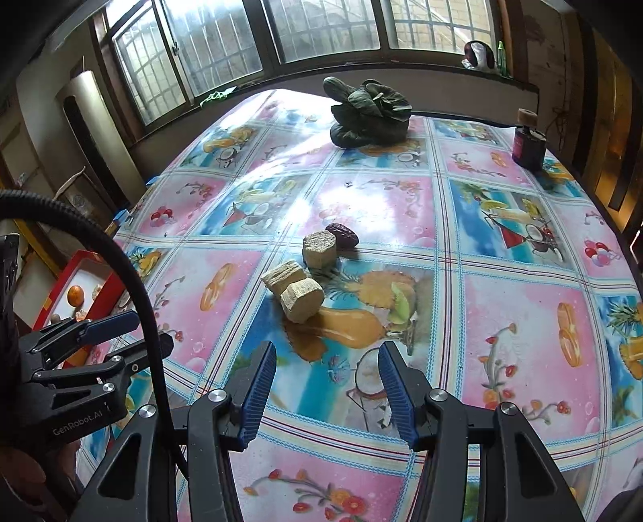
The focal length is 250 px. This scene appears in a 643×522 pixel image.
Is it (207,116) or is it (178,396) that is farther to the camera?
(207,116)

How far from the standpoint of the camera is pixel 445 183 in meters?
0.245

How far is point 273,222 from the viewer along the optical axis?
253 mm

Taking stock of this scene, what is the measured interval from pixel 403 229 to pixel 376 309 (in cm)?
8.5

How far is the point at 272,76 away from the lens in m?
0.962

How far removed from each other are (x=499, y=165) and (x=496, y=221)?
156 millimetres

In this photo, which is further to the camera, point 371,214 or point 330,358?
point 371,214

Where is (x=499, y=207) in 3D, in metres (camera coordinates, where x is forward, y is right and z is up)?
(0.207, 0.188, 0.084)

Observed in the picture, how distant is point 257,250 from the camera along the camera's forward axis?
0.758 ft

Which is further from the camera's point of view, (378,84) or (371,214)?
(378,84)

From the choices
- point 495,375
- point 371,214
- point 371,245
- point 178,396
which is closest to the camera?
point 495,375

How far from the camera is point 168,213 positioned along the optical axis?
13.01 inches

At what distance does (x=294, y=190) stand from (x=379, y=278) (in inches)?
6.72

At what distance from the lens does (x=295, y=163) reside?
344 millimetres

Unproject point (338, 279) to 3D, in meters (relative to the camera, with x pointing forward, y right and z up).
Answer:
(0.191, 0.012, 0.005)

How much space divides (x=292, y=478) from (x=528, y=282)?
8.68 inches

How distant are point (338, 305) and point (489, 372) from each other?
115 mm

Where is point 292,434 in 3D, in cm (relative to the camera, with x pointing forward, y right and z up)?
(12.8, -1.9, -8.9)

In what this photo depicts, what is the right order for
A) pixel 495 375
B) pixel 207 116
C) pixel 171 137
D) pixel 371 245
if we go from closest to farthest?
pixel 495 375 < pixel 371 245 < pixel 207 116 < pixel 171 137

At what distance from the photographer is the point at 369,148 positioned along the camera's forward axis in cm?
33.6

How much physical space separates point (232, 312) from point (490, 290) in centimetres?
20.4

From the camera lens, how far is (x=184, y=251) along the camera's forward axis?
26.3cm

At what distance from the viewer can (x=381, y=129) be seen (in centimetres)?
32.4
